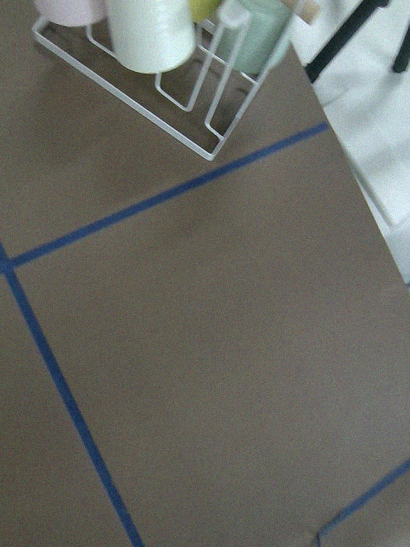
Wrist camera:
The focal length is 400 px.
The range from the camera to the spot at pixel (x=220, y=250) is 41.6 cm.
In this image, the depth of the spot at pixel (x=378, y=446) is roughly 43.7 cm.
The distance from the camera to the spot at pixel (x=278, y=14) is 29.1 cm.
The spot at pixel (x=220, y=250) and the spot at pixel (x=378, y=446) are 27.8 cm apart.
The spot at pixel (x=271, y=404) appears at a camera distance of 41.3 cm.
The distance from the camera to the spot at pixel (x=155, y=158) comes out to 40.9 cm.
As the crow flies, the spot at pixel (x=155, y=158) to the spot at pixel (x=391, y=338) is 32.9 cm.
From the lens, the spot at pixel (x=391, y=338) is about 45.2 cm away.
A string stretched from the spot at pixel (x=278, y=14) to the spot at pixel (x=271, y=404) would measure 34.9 cm.
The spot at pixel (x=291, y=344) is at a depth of 42.4 cm.
